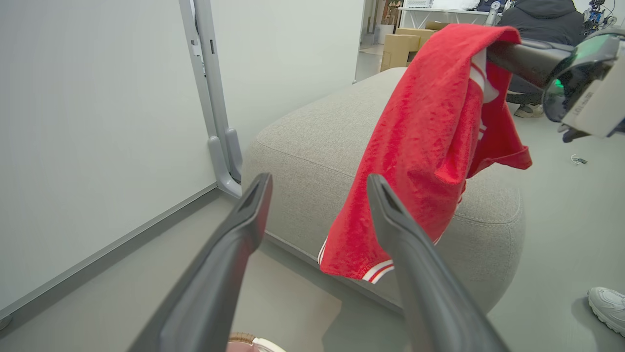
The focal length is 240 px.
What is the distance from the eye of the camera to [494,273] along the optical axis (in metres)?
0.349

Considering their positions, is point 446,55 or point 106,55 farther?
point 106,55

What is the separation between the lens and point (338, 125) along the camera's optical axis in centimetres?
54.1

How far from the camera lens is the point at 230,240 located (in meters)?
0.079

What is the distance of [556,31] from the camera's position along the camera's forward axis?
1341 millimetres

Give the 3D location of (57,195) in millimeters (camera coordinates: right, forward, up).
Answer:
(-566, 493, -24)

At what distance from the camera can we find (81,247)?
1.854ft

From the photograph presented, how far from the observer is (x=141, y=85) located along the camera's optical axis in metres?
0.556

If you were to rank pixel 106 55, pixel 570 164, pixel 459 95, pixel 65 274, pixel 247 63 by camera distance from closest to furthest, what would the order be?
pixel 459 95
pixel 106 55
pixel 65 274
pixel 247 63
pixel 570 164

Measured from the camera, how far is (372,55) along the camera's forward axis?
149.39 inches

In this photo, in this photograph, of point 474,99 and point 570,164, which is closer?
point 474,99

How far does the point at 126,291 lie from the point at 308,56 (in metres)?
1.037

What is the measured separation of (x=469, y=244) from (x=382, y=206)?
13.18 inches

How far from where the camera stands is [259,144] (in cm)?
54.6

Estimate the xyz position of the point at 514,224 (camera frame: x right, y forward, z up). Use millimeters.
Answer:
(306, 348, -60)

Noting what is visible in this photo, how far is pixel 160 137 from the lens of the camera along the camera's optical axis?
2.093 ft

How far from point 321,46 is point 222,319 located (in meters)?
1.194

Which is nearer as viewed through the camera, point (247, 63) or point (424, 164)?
point (424, 164)

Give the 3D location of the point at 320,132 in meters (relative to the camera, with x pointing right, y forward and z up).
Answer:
(0.016, 0.522, 0.117)

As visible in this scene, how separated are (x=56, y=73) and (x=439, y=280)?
0.689 metres

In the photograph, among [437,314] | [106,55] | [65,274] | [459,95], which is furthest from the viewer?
[65,274]

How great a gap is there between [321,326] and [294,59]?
93.4 centimetres

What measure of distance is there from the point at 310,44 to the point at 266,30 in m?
0.259
